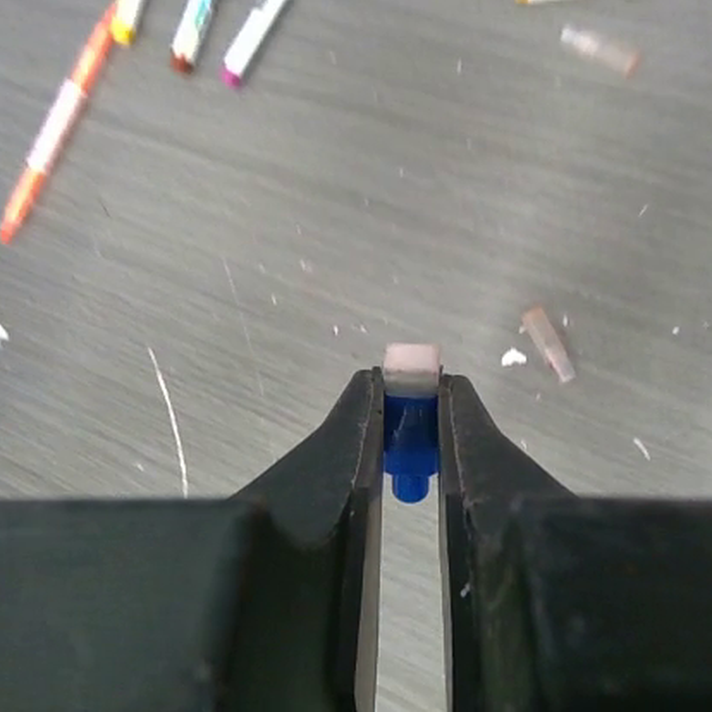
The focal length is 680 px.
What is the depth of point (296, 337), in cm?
32.0
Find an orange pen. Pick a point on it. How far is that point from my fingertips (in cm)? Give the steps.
Where the fingertips would meet: pixel (412, 388), depth ≈ 14.9 cm
Orange pen: pixel (71, 100), depth ≈ 34.6 cm
Ahead = object depth − fingertip depth = 34.6 − 14.9 = 19.7 cm
Right of the fingertips ≈ -17.9 cm
Down from the fingertips ≈ -12.4 cm
Total distance = √(ahead² + right² + down²) = √(19.7² + (-17.9)² + (-12.4)²) = 29.4 cm
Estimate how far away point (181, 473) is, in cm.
33.6
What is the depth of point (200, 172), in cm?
33.4
